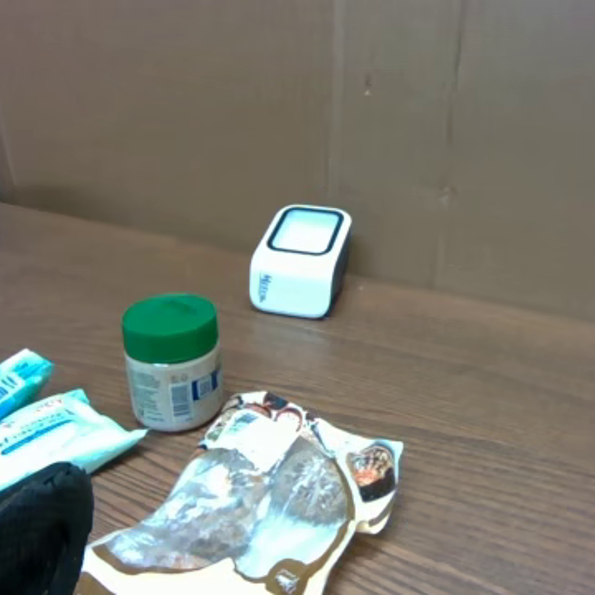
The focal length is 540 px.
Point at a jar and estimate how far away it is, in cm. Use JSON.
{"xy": [169, 321], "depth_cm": 37.2}
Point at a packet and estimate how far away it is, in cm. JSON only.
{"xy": [52, 432], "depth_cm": 34.4}
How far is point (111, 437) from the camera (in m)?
0.35
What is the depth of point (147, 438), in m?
0.39
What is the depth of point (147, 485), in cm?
34.4
